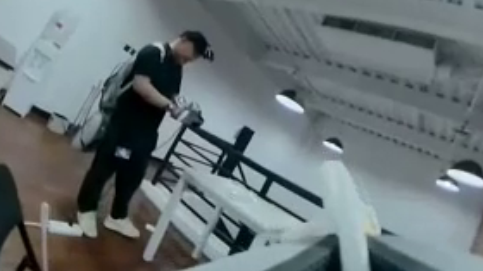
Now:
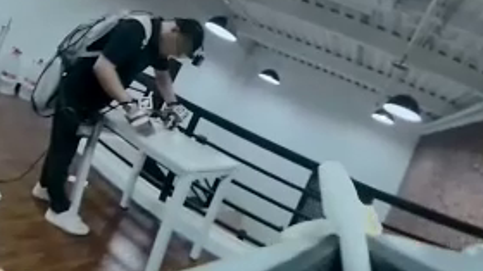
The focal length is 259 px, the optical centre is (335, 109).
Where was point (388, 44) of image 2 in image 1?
[449, 110]
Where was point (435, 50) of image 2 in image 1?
out of view
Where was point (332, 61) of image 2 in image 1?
[394, 129]
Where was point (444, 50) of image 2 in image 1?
out of view
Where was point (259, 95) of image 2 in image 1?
[323, 163]
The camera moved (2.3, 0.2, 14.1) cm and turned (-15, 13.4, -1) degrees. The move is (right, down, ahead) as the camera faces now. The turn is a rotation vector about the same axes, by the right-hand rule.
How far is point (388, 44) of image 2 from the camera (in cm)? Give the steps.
Same point in image 1: (449, 110)
Lens distortion: small
With the camera's turn undone = (449, 110) rotated by (15, -13.4, 1) degrees = (385, 44)
Parallax in x = 385 - 388 = -3 px, too small to triangulate
Depth by eye ~ 338.9 cm
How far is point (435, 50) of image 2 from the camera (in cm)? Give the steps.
Same point in image 1: out of view, so can't triangulate
Depth by eye ~ 332.0 cm
